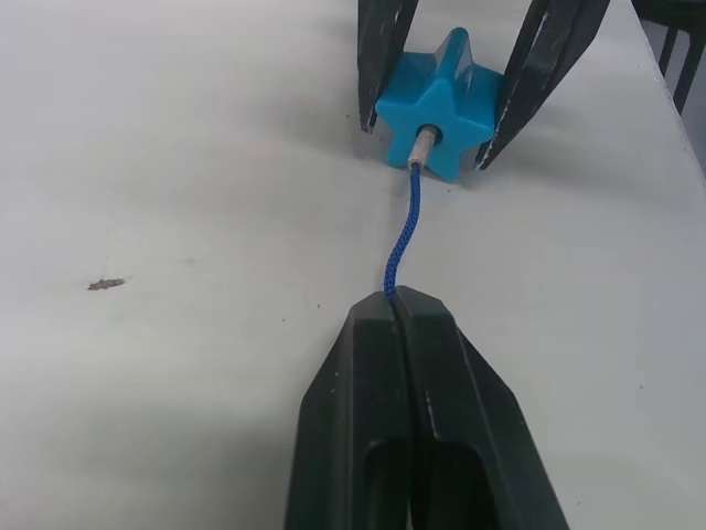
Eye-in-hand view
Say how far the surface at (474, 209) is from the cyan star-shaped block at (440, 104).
About 3.1 centimetres.
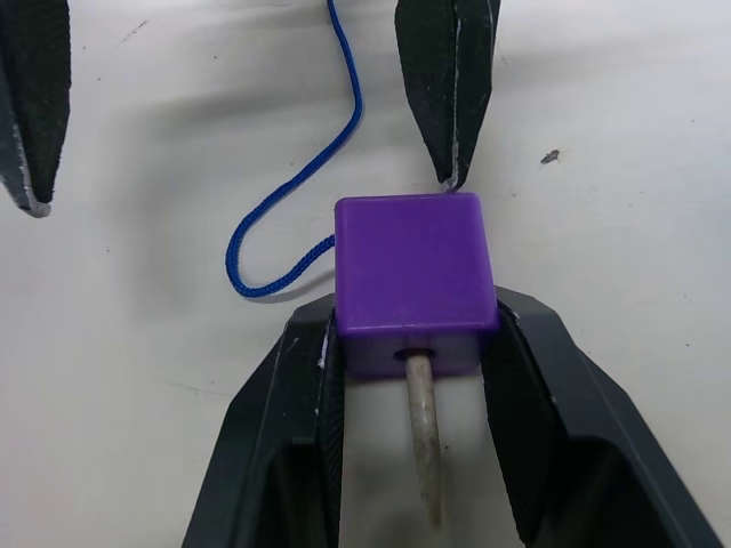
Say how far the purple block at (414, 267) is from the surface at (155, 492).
About 6.5 centimetres.
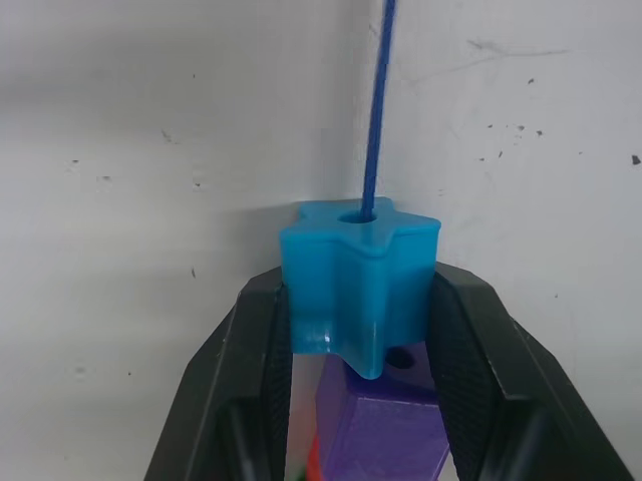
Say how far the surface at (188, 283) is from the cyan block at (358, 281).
About 5.2 centimetres.
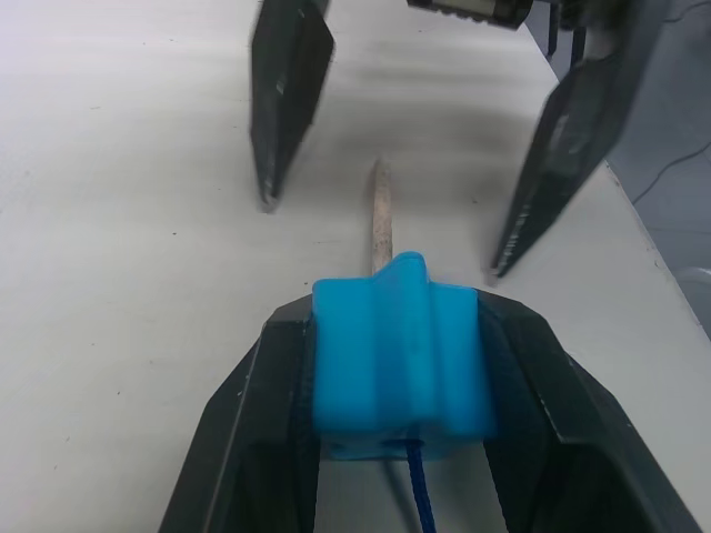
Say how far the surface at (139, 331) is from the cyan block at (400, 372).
About 6.5 centimetres.
